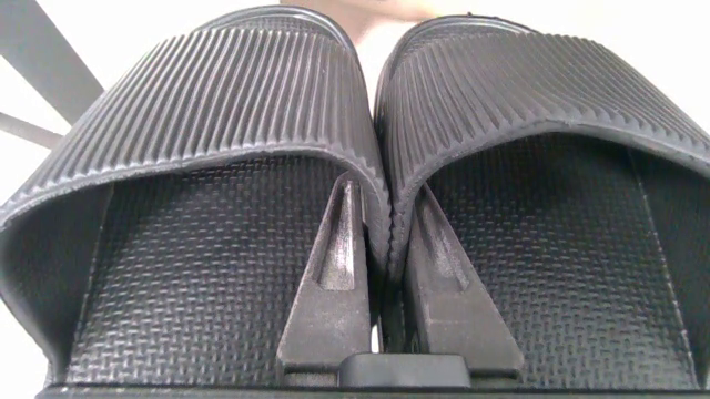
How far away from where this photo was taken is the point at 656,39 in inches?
15.20

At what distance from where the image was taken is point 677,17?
0.366m

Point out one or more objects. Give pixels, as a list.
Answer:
- black slippers (256, 122)

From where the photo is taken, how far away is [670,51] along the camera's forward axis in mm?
393
